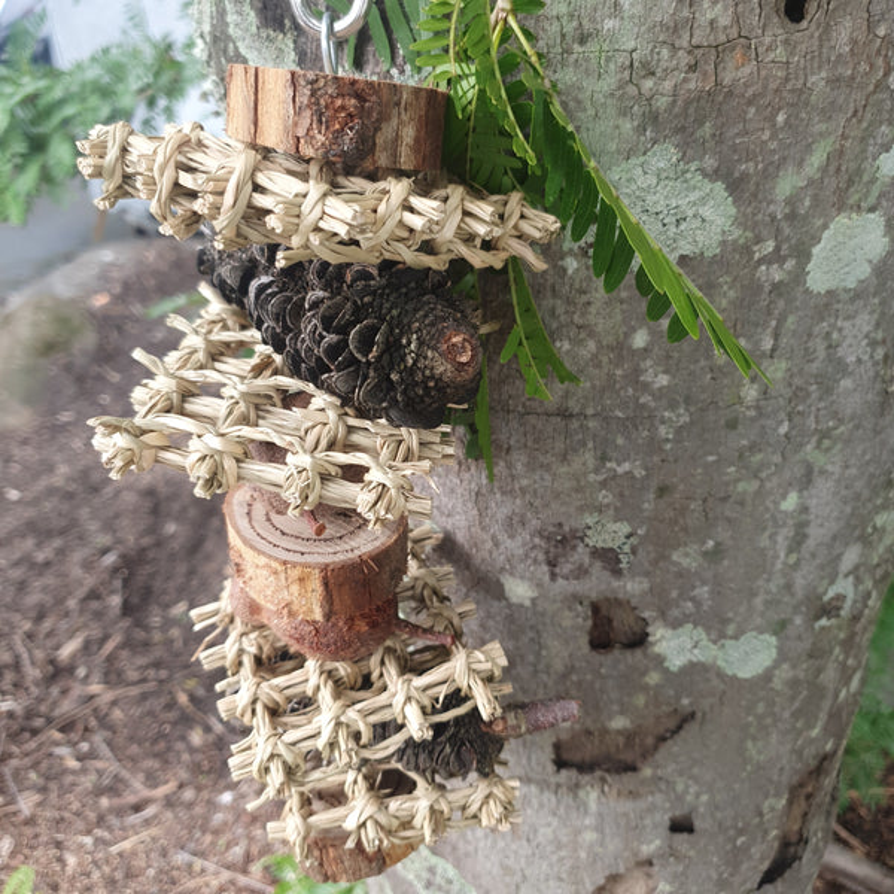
Operator: Of pixel 827,325 and the woven raffia mat at 306,203, which is a longer way from the camera?
Robot: pixel 827,325
Operator: Of pixel 257,6 and the pine cone at 359,330, which is a longer way from the camera?
Robot: pixel 257,6
Operator: Of the wooden disc at 337,118 and pixel 827,228, which is a longer way from the camera?
Robot: pixel 827,228
Operator: How far is pixel 490,251 from where the picture was taken? Say it as you would aloud.
Robot: thirteen inches
Operator: how far the wooden disc at 337,118 from pixel 827,325
Say it as you would aloud.
Robot: six inches
